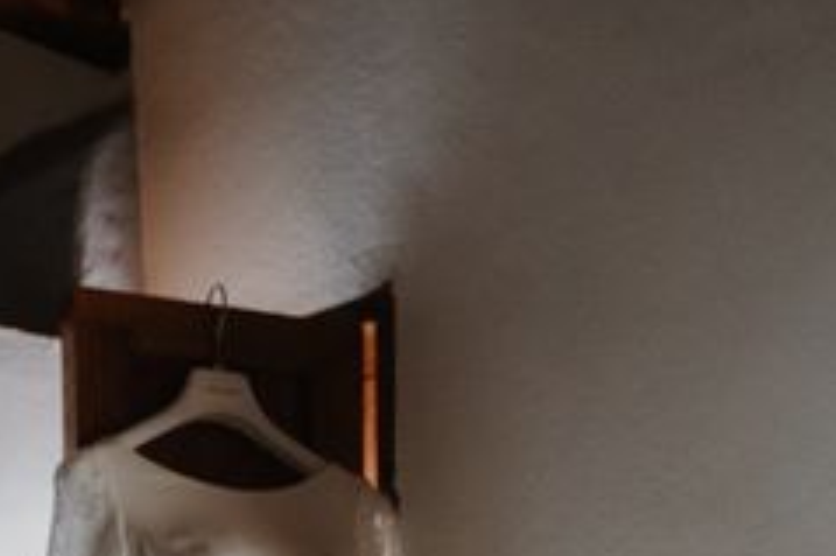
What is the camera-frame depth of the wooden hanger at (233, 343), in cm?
288.7
